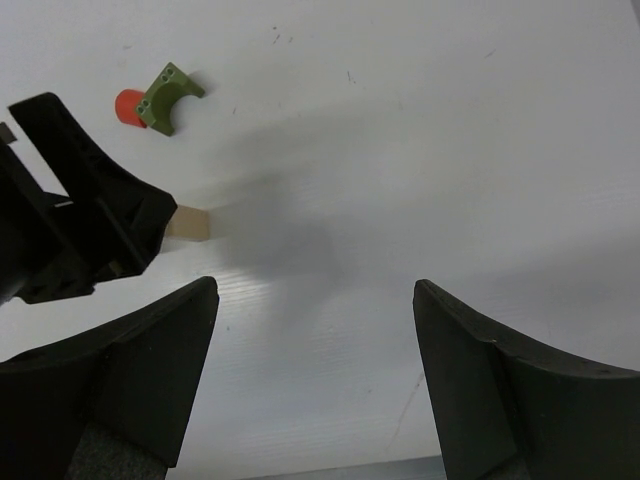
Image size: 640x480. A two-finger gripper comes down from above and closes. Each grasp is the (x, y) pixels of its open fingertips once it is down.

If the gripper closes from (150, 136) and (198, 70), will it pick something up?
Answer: Yes

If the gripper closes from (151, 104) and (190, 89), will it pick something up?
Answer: No

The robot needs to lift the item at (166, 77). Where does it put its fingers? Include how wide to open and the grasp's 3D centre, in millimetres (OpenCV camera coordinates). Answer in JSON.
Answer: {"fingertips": [[145, 127], [197, 71]], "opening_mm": 77, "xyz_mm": [-158, -137, 391]}

